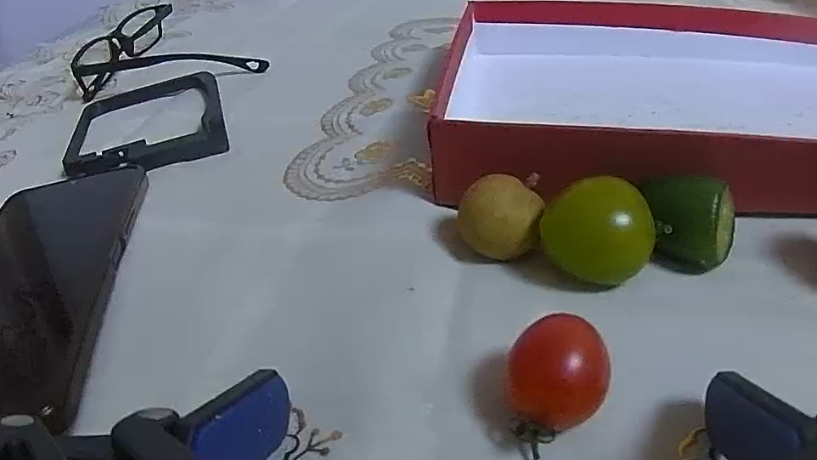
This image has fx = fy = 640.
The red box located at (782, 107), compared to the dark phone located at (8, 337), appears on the right side in the image.
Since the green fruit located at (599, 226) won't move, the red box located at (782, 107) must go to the left in the image to meet it.
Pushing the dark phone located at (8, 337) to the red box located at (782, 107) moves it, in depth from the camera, farther
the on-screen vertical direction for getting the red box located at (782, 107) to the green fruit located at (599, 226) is down
